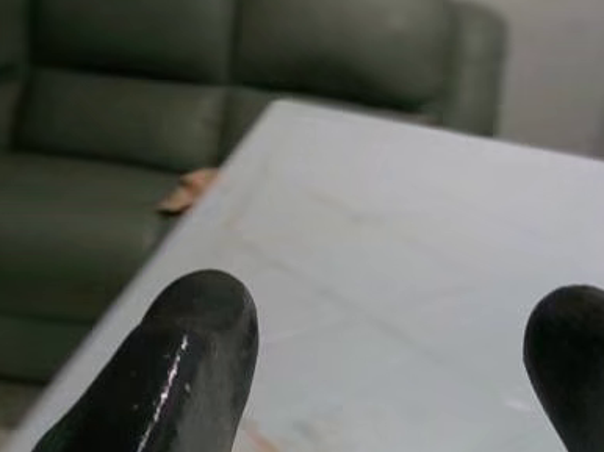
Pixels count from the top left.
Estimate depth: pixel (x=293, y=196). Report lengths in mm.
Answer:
536
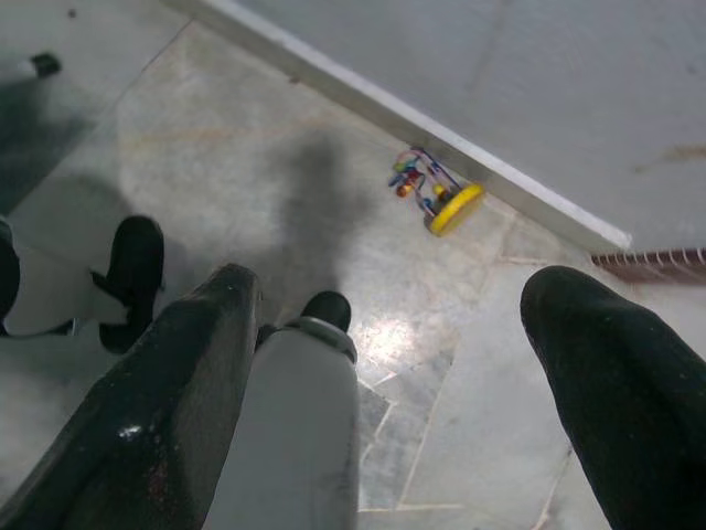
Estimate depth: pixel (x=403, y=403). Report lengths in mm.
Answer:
628
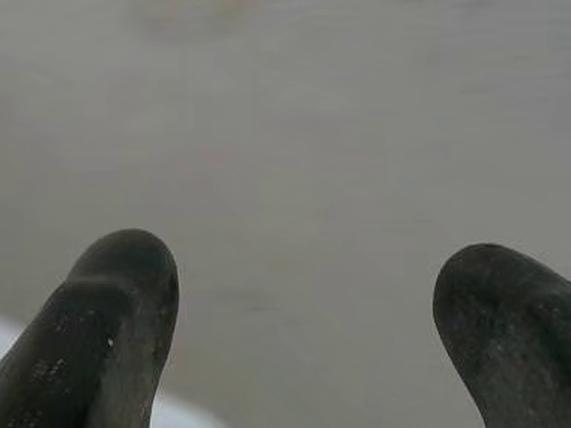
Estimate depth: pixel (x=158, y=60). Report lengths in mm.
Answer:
322
